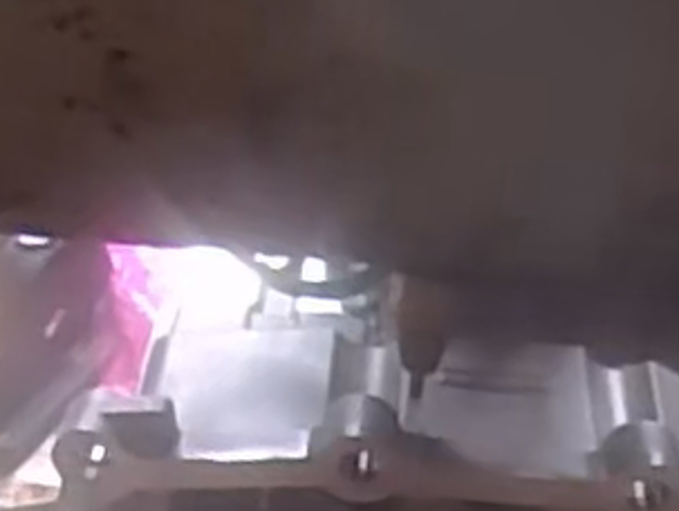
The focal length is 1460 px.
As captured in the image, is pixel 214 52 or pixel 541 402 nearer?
pixel 214 52

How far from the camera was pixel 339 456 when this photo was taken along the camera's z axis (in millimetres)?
398

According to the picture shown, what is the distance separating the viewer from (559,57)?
0.257 metres

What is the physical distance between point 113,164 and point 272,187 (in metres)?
0.031

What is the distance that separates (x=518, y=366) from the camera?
457mm

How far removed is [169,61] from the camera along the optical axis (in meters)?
0.270

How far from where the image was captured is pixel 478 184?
0.274m

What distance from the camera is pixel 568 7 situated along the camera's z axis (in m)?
0.251

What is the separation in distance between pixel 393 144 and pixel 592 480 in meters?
0.158

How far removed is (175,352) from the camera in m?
0.464

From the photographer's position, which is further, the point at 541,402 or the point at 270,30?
the point at 541,402

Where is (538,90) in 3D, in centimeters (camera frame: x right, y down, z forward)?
(3.5, -2.9, 26.2)

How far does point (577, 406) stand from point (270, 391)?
0.092 meters

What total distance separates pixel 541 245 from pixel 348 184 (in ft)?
0.126

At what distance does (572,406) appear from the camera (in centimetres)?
43.5

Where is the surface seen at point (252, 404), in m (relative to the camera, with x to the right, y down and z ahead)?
(-0.026, 0.045, 0.439)

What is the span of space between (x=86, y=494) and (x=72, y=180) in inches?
5.95

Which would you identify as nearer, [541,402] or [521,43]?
[521,43]

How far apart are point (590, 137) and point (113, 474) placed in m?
0.201

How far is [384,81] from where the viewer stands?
10.42 inches

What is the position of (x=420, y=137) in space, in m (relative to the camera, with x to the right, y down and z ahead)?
(0.015, -0.021, 0.271)
